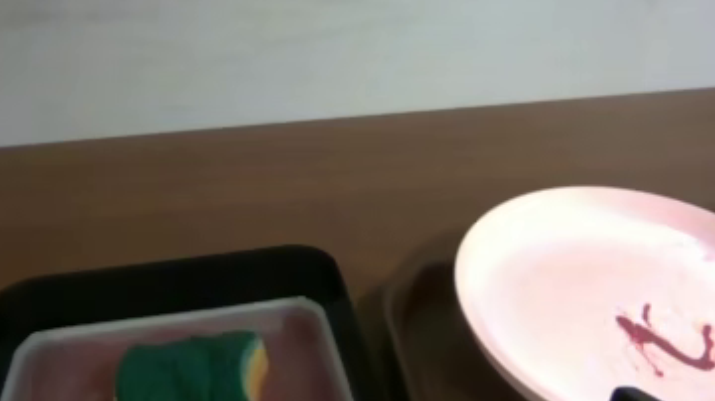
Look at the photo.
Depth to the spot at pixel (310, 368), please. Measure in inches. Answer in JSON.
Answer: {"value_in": 13.0}
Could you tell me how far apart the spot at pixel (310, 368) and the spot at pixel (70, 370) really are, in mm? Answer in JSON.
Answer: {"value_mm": 126}
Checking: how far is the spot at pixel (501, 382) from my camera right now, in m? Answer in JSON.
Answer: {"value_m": 0.333}
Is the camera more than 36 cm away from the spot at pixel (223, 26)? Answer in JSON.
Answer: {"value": true}
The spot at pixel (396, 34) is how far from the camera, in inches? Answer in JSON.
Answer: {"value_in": 24.1}
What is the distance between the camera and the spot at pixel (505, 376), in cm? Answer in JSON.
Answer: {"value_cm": 31.1}
